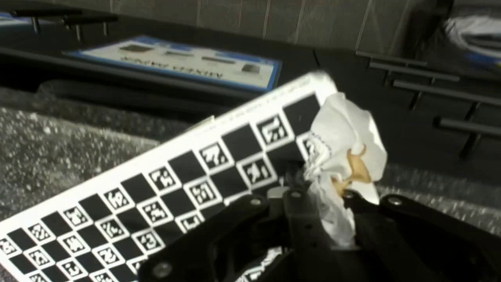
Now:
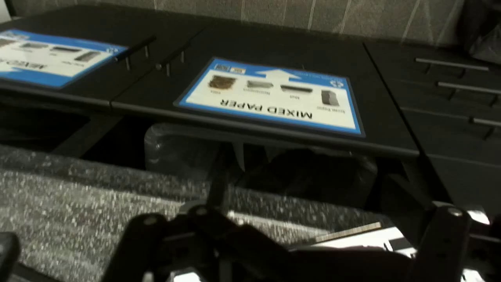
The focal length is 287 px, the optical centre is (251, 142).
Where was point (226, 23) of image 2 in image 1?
[177, 24]
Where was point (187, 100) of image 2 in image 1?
[82, 52]
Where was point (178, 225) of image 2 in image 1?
on the gripper
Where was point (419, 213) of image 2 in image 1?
on the gripper
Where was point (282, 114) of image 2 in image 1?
[188, 72]
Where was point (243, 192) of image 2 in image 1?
[69, 99]
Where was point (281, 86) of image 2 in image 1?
[202, 57]
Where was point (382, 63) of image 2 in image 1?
[325, 59]
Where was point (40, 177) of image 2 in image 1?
out of view
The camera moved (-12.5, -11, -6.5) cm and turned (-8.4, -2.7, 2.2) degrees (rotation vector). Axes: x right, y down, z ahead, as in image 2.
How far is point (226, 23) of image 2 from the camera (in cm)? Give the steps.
In image 1: (177, 24)
Lens distortion: small
Without the rotation = (177, 24) rotated by (8.4, 2.7, -2.2) degrees = (181, -24)
Disparity in y = -24 - 23 = -47 px
Pixels from centre = -24 - 142 = -166 px
Depth = (focal length * move down - pixels from centre * move ahead) / disparity = (287 * (-11) - (-166) * (-6.5)) / (-47) = (-3157 - 1079) / (-47) = -4236 / (-47) = 90.1 cm
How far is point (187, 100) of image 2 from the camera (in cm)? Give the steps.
In image 1: (82, 52)
Lens distortion: small
Without the rotation = (82, 52) rotated by (8.4, 2.7, -2.2) degrees = (87, 13)
Disparity in x = 87 - 187 = -100 px
Pixels from centre = 87 - 251 = -164 px
Depth = (focal length * move right - pixels from centre * move ahead) / disparity = (287 * (-12.5) - (-164) * (-6.5)) / (-100) = (-3587.5 - 1066) / (-100) = -4653.5 / (-100) = 46.5 cm
